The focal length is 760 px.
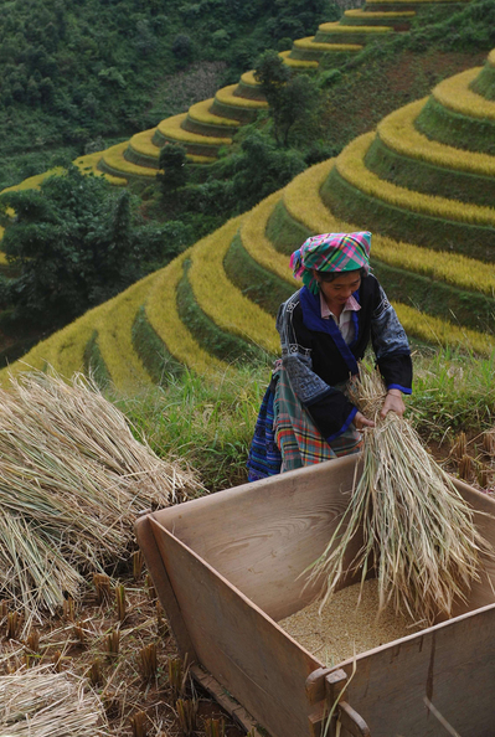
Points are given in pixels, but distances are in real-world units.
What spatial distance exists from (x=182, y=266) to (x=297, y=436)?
12.7 meters

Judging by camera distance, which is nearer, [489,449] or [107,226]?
[489,449]

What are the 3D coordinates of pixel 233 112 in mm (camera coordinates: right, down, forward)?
(-476, -8956, 26513)

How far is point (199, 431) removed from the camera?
306 centimetres

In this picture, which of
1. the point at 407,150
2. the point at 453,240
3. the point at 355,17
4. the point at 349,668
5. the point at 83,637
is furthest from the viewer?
the point at 355,17

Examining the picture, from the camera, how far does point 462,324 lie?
30.2ft

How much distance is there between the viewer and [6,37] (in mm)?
33114

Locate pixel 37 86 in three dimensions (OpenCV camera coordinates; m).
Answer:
(-8.86, -11.94, 32.23)

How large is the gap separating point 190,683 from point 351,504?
619mm

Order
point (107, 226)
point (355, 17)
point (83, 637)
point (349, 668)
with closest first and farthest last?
point (349, 668)
point (83, 637)
point (107, 226)
point (355, 17)

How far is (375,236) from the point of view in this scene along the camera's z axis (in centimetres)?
1134

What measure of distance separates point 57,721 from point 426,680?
2.44 ft

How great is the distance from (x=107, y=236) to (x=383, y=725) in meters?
16.3

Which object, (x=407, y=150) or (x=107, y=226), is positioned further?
(x=107, y=226)

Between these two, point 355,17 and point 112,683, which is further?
point 355,17

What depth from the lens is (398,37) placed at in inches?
947

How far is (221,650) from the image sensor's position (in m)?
1.77

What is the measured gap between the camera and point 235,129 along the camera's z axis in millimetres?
25816

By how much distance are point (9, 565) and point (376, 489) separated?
1171 millimetres

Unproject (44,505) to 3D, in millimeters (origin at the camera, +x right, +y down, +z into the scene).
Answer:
(-657, 443, 2475)

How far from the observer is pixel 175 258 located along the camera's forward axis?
658 inches

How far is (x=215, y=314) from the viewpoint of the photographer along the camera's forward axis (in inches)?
459

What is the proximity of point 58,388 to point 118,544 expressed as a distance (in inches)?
25.4
